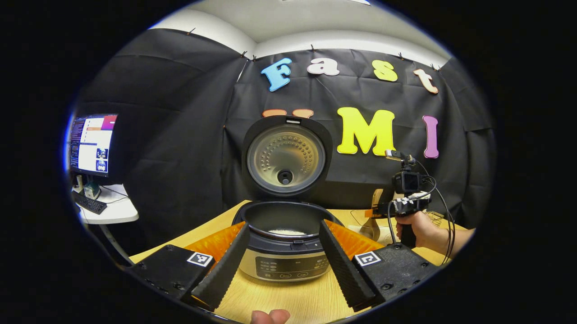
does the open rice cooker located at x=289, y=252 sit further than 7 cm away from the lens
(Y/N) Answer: Y
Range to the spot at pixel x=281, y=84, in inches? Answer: 31.9 in
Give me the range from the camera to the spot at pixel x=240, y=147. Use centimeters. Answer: 81.5 cm
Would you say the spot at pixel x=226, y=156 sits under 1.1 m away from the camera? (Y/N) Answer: Y
